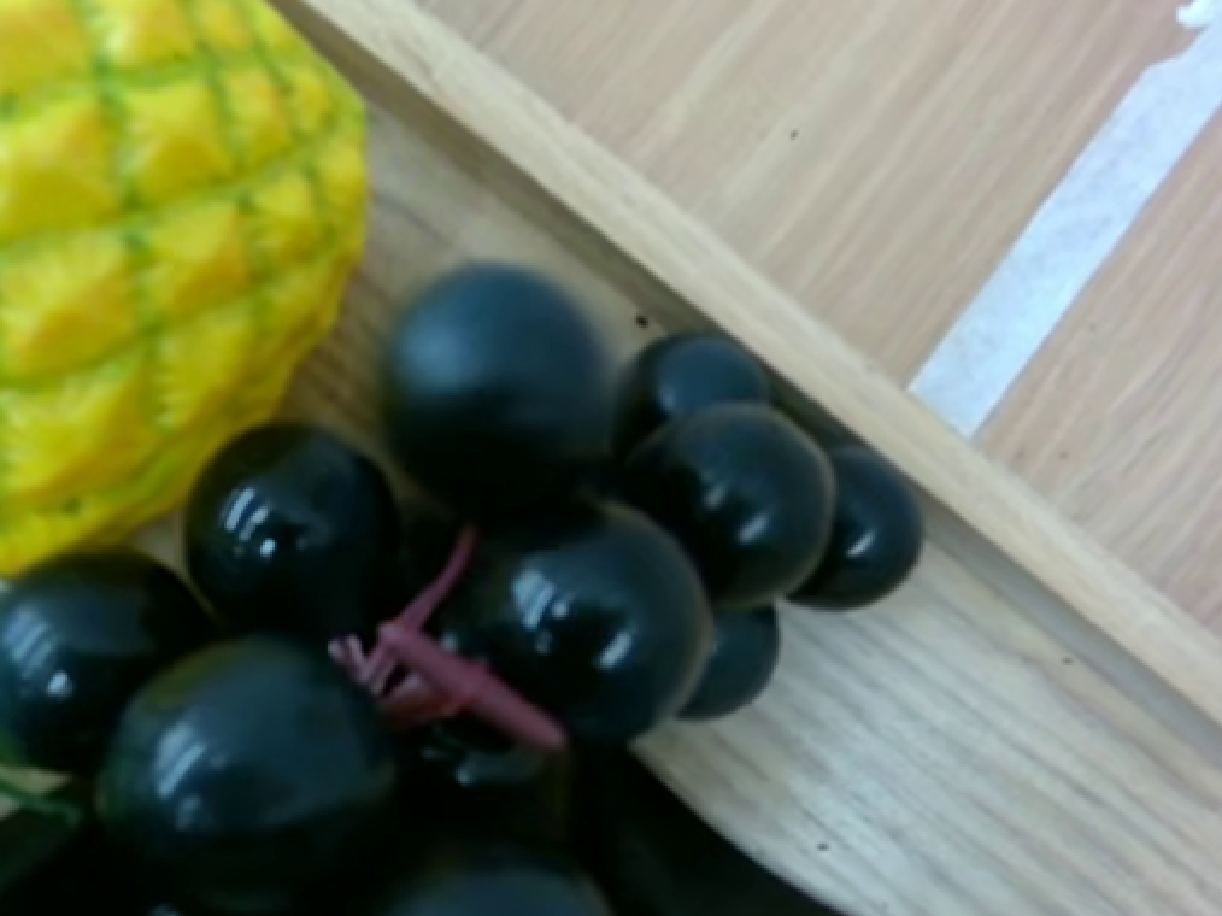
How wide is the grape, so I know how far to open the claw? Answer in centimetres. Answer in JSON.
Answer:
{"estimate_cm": 2.3}
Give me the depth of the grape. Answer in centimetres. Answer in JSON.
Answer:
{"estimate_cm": 7.8}
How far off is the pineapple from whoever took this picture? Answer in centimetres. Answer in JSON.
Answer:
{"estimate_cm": 7.7}
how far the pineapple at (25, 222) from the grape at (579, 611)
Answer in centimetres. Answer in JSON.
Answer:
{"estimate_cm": 5.7}
